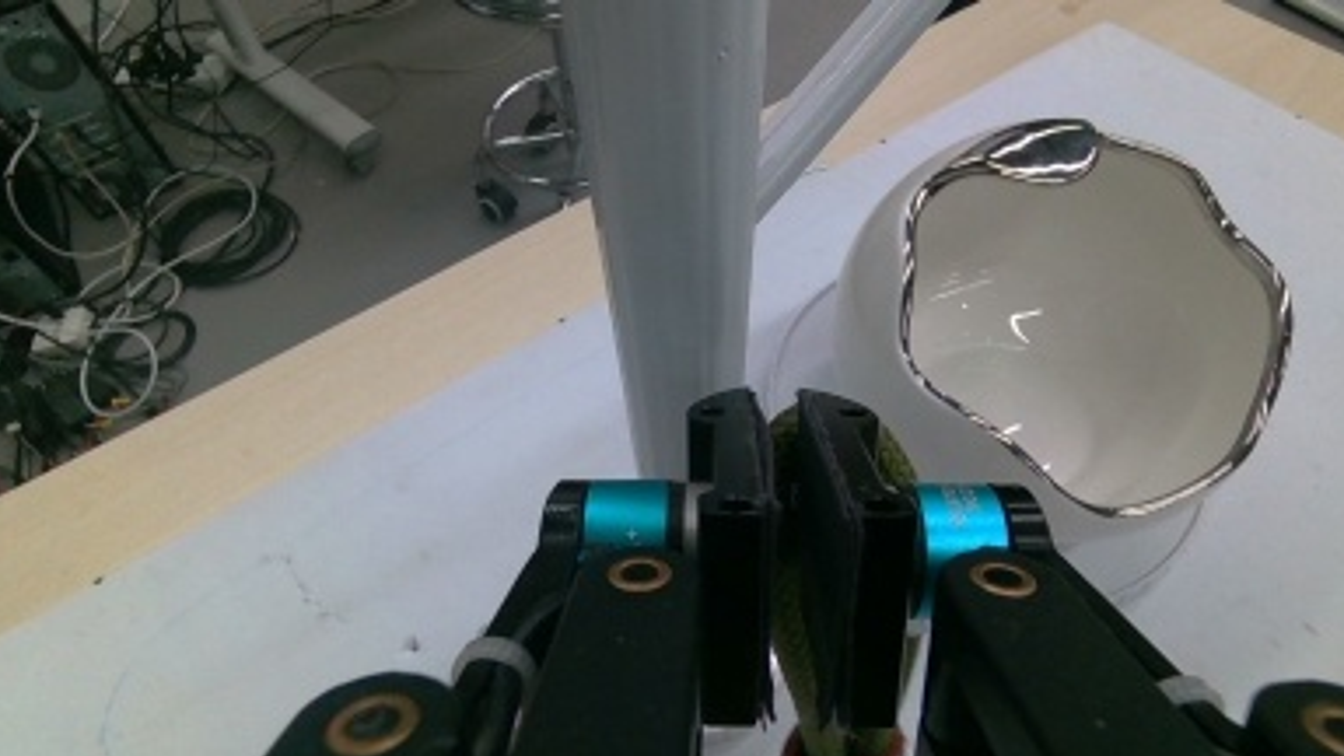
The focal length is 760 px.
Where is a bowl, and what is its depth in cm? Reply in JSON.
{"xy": [1062, 323], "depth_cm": 27.3}
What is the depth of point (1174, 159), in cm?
23.8
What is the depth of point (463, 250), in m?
1.256
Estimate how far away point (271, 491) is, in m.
0.292
